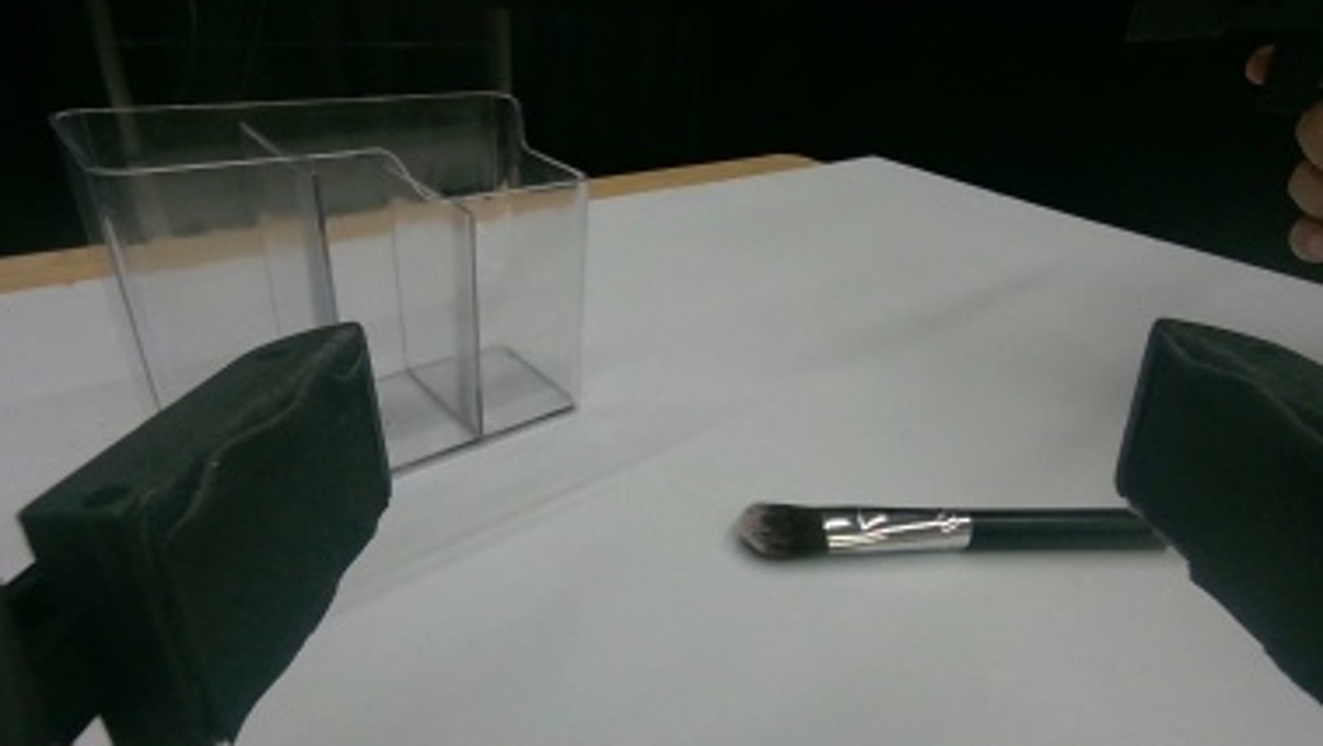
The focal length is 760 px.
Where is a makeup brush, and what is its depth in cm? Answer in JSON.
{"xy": [789, 530], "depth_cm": 22.3}
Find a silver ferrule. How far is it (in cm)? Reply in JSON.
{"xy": [862, 530], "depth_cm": 22.7}
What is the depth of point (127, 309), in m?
0.171
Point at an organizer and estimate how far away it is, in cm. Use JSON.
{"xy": [288, 215], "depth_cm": 18.2}
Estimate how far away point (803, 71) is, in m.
1.412
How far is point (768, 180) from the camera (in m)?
0.608
